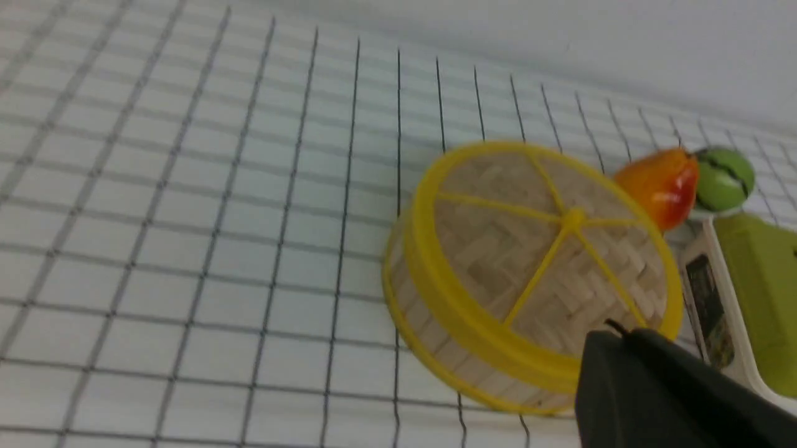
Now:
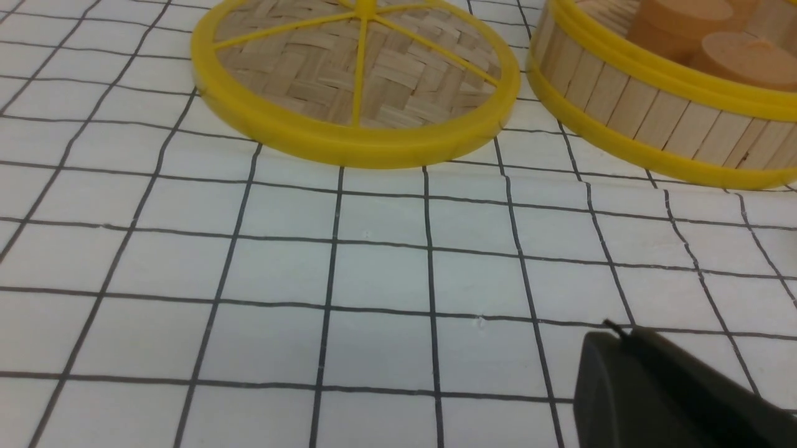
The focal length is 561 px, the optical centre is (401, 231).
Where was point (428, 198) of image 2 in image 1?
[249, 445]
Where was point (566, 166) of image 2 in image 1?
[389, 390]
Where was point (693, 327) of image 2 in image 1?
out of view
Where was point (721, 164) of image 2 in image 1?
[518, 404]
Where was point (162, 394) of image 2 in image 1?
out of view
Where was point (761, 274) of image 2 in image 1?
out of view
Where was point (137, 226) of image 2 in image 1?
out of view
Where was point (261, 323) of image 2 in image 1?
out of view
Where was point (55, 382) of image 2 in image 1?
out of view
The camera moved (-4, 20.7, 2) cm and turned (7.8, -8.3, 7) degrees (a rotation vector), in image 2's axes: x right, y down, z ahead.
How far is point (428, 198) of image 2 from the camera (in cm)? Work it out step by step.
Match in image 1: (249, 445)
Lens distortion: small
Corrected for the turn = (249, 445) rotated by (-7.8, 8.3, -7) degrees = (359, 544)
Parallax in y = 544 - 198 = 346 px
Pixels from centre = 544 - 231 = 313 px
Depth = (focal length * move down - pixels from centre * move ahead) / parallax = (561 * 20.7 - 313 * 2) / 346 = (11612.7 - 626) / 346 = 10986.7 / 346 = 31.8 cm
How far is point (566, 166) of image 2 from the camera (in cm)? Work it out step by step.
Match in image 1: (389, 390)
Lens distortion: small
Corrected for the turn = (389, 390) rotated by (-7.8, 8.3, -7) degrees = (498, 474)
Parallax in y = 474 - 166 = 308 px
Pixels from centre = 474 - 231 = 243 px
Depth = (focal length * move down - pixels from centre * move ahead) / parallax = (561 * 20.7 - 243 * 2) / 308 = (11612.7 - 486) / 308 = 11126.7 / 308 = 36.1 cm
